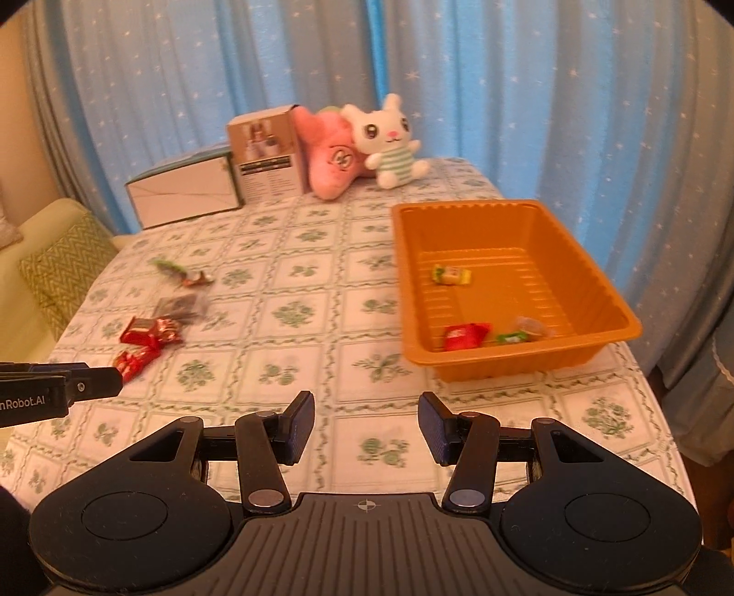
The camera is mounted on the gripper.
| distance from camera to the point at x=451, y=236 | 44.4 cm |
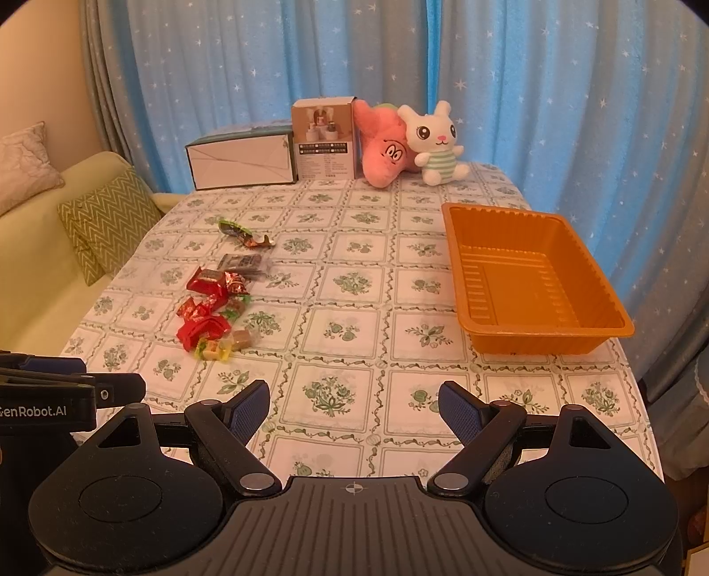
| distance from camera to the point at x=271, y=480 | 5.7 cm |
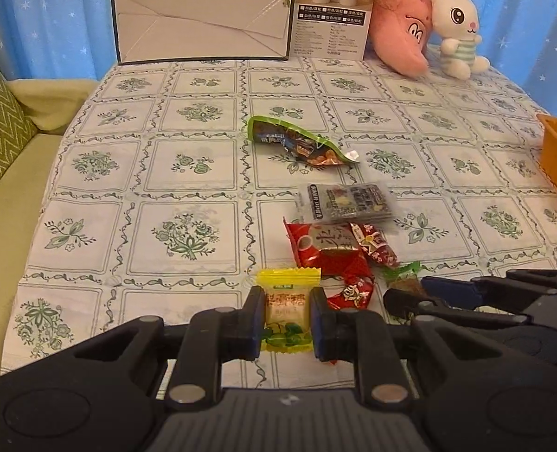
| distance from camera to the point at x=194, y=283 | 23.8 cm |
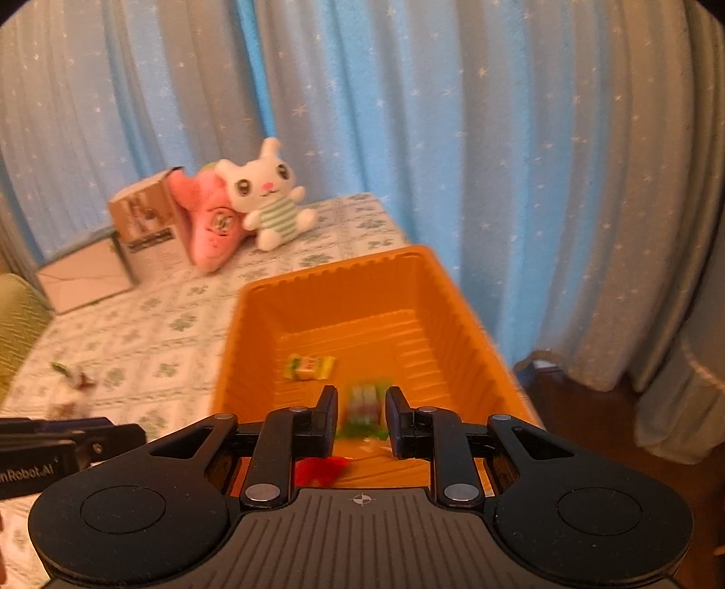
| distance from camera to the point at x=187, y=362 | 37.3 cm |
